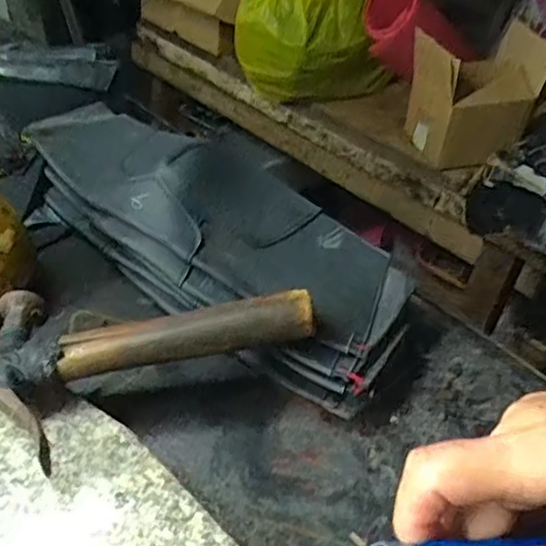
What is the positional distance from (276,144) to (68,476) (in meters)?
1.016

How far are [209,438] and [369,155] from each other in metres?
0.821

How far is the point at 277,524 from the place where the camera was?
1.056 feet

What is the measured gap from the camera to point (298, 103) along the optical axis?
3.837 feet

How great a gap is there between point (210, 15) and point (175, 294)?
0.953 m

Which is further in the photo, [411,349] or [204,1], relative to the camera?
[204,1]

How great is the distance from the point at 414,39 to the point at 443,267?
379 millimetres

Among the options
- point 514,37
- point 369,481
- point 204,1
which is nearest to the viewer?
point 369,481

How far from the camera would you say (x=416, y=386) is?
385mm

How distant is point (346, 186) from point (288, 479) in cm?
88.8

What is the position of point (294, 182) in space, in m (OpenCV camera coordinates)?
(0.042, -0.184, 1.346)

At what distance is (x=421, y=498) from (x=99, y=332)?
197 mm

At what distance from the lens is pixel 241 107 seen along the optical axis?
130.6 cm

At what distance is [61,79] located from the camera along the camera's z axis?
0.557 metres

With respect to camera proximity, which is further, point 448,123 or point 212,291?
point 448,123

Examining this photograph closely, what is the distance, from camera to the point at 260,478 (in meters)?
0.340

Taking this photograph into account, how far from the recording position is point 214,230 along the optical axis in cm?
40.2

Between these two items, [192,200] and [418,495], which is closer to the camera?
[418,495]

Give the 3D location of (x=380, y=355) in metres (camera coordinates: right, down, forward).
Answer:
(0.060, 0.046, 0.366)

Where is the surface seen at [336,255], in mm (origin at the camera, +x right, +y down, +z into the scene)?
(38, -11, 404)

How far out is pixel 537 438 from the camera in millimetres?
218

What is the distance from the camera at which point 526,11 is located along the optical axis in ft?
6.209

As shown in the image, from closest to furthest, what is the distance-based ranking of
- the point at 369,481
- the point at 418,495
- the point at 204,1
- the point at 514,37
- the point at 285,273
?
1. the point at 418,495
2. the point at 369,481
3. the point at 285,273
4. the point at 514,37
5. the point at 204,1
